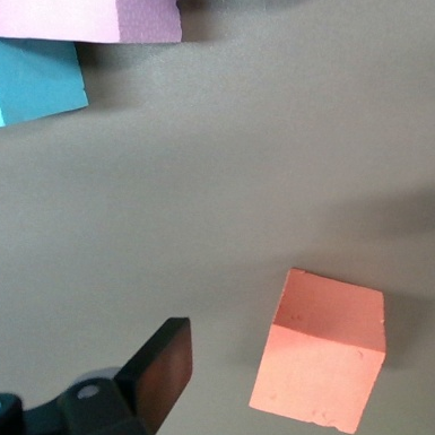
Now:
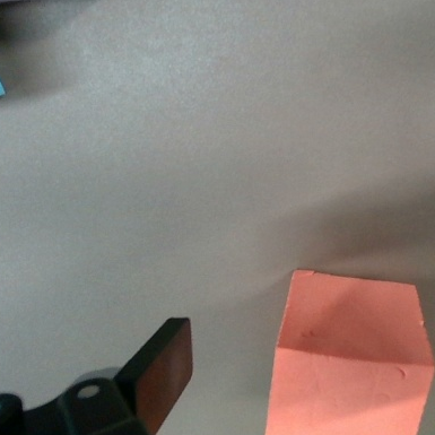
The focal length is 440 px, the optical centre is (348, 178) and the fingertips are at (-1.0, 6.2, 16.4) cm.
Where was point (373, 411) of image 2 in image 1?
[336, 381]
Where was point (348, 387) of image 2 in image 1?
[320, 361]
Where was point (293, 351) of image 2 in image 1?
[283, 329]
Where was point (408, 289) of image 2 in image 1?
[376, 294]
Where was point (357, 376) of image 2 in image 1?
[328, 353]
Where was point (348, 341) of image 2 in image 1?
[325, 327]
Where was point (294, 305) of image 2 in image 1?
[287, 295]
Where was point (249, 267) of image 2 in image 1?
[254, 260]
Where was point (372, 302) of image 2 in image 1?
[347, 300]
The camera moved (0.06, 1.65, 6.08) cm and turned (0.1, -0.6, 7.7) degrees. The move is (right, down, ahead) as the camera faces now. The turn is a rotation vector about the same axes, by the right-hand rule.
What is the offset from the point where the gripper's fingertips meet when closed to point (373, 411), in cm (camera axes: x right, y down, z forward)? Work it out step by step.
Same point in image 1: (336, 381)
Lens distortion: small
Corrected for the turn = (336, 381) rotated by (-0.1, 0.6, -7.7) degrees = (368, 381)
Parallax in y = 381 − 411 = -30 px
Pixels from centre = 381 − 178 = 203 px
Depth = (focal length × move down − pixels from centre × move ahead) / parallax = (440 × 1.65 − 203 × 6.08) / (-30) = (726 − 1234.24) / (-30) = -508.24 / (-30) = 16.9 cm
Right of the camera = (x − centre x) × depth / focal length = (373 − 348) × 16.9 / 440 = 1.0 cm
Down from the camera = (y − centre y) × depth / focal length = (411 − 178) × 16.9 / 440 = 8.9 cm
From the fingertips = (right, down, depth) − fingertips = (1.0, 8.9, 16.9) − (-1.0, 6.2, 16.4) = (2.0, 2.7, 0.5) cm
Would closing now pinch that exact spot? no
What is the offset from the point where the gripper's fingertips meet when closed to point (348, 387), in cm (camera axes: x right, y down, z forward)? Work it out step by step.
Same point in image 1: (320, 361)
Lens distortion: small
Corrected for the turn = (320, 361) rotated by (-0.1, 0.6, -7.7) degrees = (349, 364)
Parallax in y = 364 − 387 = -23 px
Pixels from centre = 364 − 178 = 186 px
Depth = (focal length × move down − pixels from centre × move ahead) / parallax = (440 × 1.65 − 186 × 6.08) / (-23) = (726 − 1130.88) / (-23) = -404.88 / (-23) = 17.6 cm
Right of the camera = (x − centre x) × depth / focal length = (348 − 348) × 17.6 / 440 = 0.0 cm
Down from the camera = (y − centre y) × depth / focal length = (387 − 178) × 17.6 / 440 = 8.4 cm
From the fingertips = (right, down, depth) − fingertips = (0.0, 8.4, 17.6) − (-1.0, 6.2, 16.4) = (1.0, 2.2, 1.2) cm
Would closing now pinch that exact spot? no
